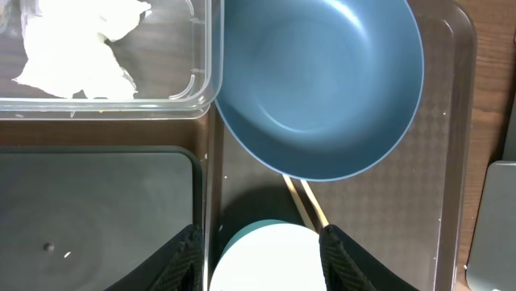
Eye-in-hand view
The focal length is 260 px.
[request] Tell me the horizontal and vertical moves to align the end effector with the tissue. Answer in a sentence.
[reply] It needs 144 millimeters to the left and 40 millimeters up.
[request] How far does the hand need to go straight ahead to be even with the tissue? Tell me briefly.
[reply] 135 millimeters along the approach axis.
